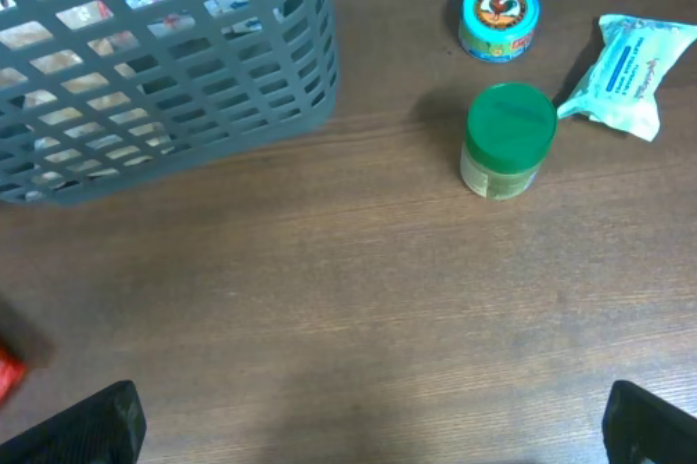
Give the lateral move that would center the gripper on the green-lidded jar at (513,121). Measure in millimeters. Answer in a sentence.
Relative to the jaws, the side-to-side position of the green-lidded jar at (513,121) is 101mm right.
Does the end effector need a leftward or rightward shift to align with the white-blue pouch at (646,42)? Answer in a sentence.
For alignment with the white-blue pouch at (646,42), the direction of travel is right.
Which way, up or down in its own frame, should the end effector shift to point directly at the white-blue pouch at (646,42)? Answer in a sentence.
For pointing at the white-blue pouch at (646,42), the required vertical shift in the gripper frame is up.
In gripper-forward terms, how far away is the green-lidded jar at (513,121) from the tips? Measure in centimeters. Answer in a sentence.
The fingertips would draw even with the green-lidded jar at (513,121) after a forward move of 27.1cm.
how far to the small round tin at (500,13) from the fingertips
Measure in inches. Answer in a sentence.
The distance separating the small round tin at (500,13) from the fingertips is 17.0in.
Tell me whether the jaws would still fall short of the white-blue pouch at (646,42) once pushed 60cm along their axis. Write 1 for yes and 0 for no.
0
